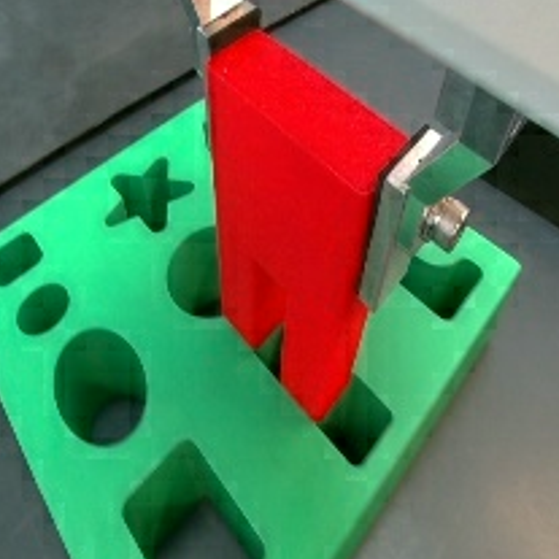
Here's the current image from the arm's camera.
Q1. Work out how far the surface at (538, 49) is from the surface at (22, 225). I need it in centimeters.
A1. Looks like 27.4 cm.

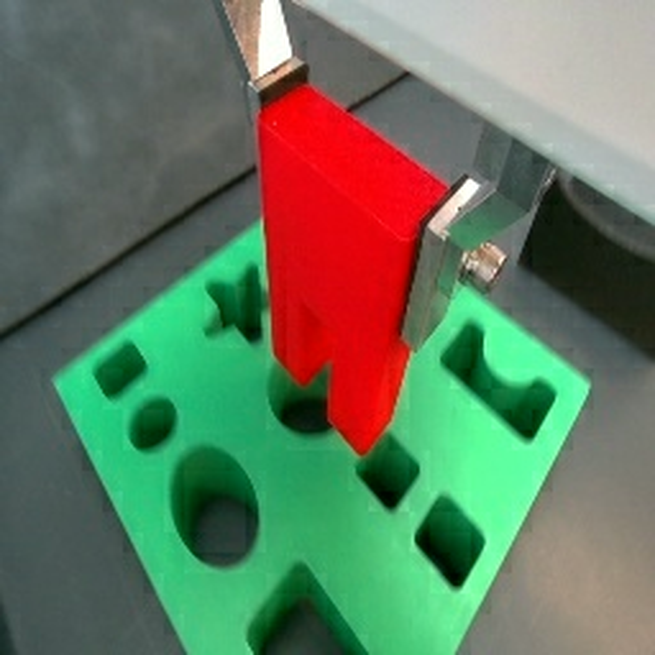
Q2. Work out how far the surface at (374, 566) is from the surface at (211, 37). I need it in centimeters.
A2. Looks like 39.9 cm.

